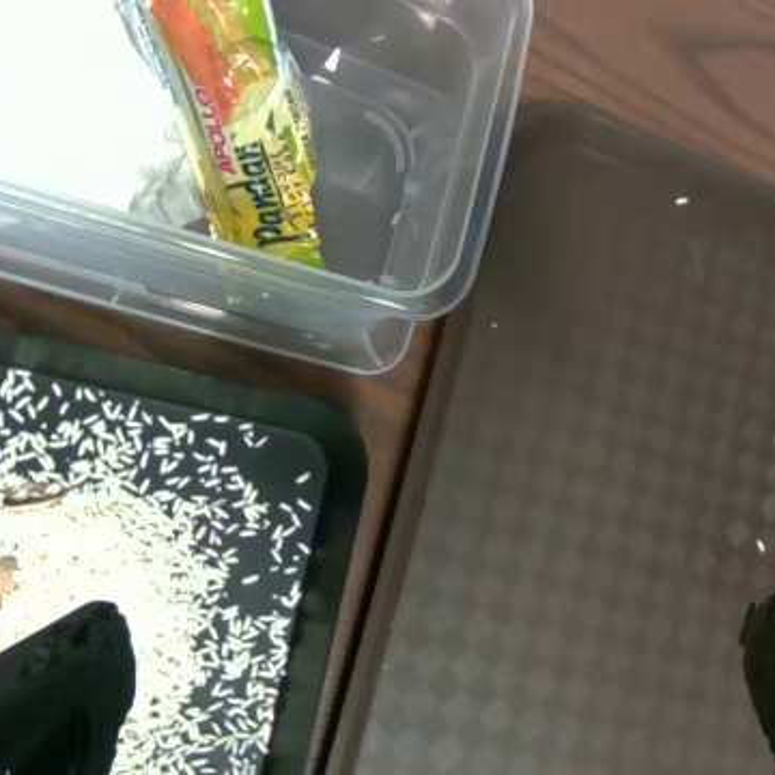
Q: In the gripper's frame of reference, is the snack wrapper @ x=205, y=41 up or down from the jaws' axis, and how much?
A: 7.4 cm up
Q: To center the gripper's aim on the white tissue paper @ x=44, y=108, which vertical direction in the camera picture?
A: up
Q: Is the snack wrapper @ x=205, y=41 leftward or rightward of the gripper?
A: left
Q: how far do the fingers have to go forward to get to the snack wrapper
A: roughly 21.5 cm
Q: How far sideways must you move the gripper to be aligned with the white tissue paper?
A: 15.3 cm to the left
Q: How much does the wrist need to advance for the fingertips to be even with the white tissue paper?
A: roughly 22.1 cm
